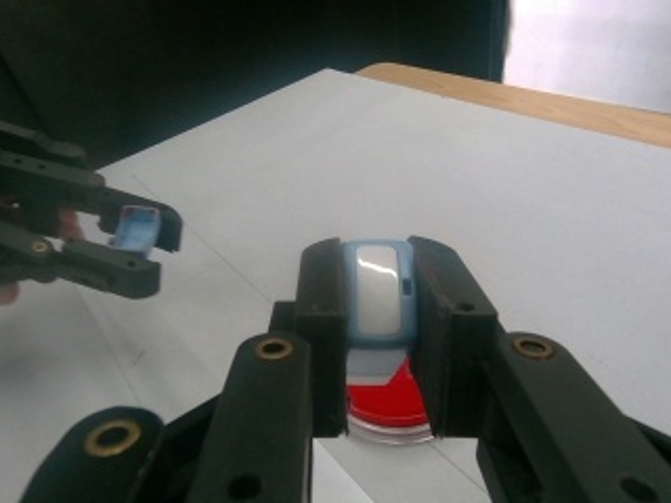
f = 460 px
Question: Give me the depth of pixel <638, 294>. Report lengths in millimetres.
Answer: Close to 242 millimeters.

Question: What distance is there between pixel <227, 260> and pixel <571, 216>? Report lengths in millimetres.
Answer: Around 235 millimeters, point to point.

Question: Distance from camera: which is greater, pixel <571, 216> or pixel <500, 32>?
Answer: Pixel <500, 32> is the more distant one.

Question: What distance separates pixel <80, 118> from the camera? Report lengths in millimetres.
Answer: Around 1017 millimeters.

